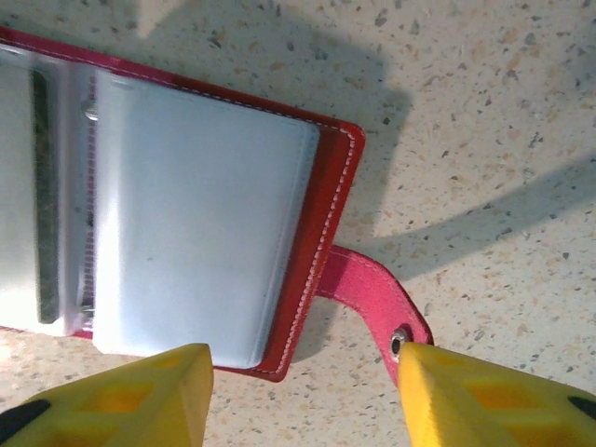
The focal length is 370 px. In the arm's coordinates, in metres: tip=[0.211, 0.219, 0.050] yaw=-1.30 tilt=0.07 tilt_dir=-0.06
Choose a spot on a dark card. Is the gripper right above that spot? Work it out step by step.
Dark card: pixel (42, 186)
Where the gripper would land: (301, 288)
Error right in the picture ≈ -0.077 m
Error up in the picture ≈ 0.039 m
Picture right, in the arm's axes = (cos(yaw), sin(yaw)) = (cos(-1.30), sin(-1.30)) = (0.267, -0.964)
Picture up, in the arm's axes = (-sin(yaw), cos(yaw)) = (0.964, 0.267)
Move = error right × picture right + error up × picture up = -0.077 × (0.267, -0.964) + 0.039 × (0.964, 0.267) = (0.017, 0.085) m
Target = tip + move = (0.211, 0.219) + (0.017, 0.085) = (0.228, 0.304) m
Length of the move = √(0.017² + 0.085²) = 0.087 m
Lined up (within 0.02 m)? 0.087 ≥ 0.02, so no
